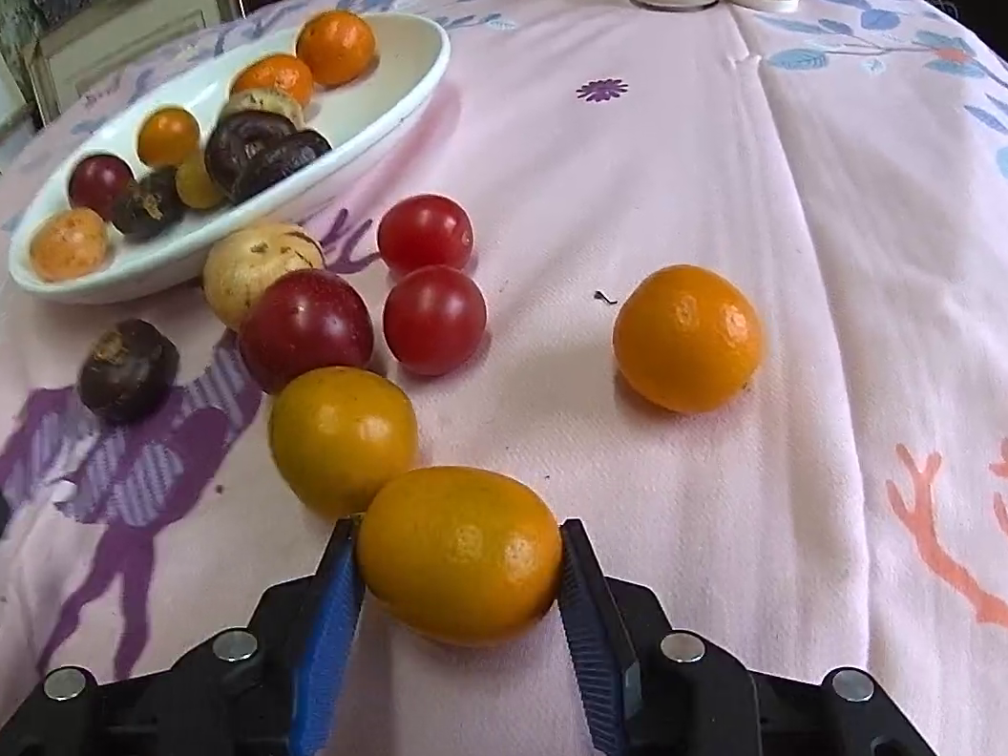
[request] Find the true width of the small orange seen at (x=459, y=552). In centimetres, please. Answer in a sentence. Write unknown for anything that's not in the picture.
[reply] The real-world width of the small orange seen at (x=459, y=552) is close to 3.8 centimetres.
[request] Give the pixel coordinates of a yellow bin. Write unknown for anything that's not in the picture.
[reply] unknown
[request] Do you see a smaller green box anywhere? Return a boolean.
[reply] false
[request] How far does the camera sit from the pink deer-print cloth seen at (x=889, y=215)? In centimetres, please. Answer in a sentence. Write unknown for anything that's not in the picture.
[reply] Seen from the camera, the pink deer-print cloth seen at (x=889, y=215) lies at a depth of 16.1 centimetres.
